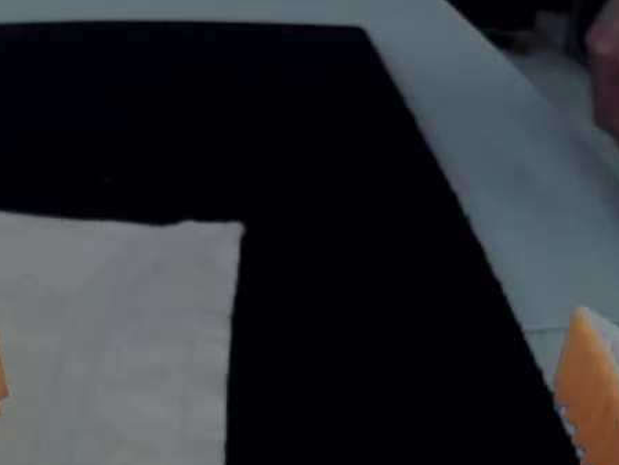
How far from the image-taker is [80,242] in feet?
1.48

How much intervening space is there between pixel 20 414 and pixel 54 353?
0.04 meters

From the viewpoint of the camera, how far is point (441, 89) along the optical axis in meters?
0.76

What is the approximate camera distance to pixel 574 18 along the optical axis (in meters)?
3.14

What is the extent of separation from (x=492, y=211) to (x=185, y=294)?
0.838ft

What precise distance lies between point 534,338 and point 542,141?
0.29m

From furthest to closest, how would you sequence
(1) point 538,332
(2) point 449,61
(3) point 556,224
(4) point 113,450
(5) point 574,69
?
(5) point 574,69
(2) point 449,61
(3) point 556,224
(1) point 538,332
(4) point 113,450

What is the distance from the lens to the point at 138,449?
0.33 meters

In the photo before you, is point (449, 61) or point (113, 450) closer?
point (113, 450)

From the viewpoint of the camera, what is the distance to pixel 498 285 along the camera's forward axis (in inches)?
18.15

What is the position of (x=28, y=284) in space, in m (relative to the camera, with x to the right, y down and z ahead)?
(-0.160, 0.030, 0.412)

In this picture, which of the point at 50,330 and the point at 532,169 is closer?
the point at 50,330

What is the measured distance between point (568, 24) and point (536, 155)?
2.90 metres

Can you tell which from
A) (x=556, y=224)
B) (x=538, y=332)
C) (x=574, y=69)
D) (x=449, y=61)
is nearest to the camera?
(x=538, y=332)

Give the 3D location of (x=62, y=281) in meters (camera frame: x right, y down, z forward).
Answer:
(-0.140, 0.029, 0.418)

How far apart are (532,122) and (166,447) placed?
52.3cm

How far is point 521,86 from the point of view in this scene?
2.607 ft

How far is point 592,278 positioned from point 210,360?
0.905 feet

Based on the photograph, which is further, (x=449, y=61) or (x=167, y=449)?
(x=449, y=61)

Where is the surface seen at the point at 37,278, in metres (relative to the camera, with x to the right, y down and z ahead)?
(-0.155, 0.027, 0.417)

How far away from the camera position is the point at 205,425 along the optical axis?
0.34 meters

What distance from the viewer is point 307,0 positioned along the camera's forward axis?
38.86 inches

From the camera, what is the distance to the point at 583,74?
2.98 m
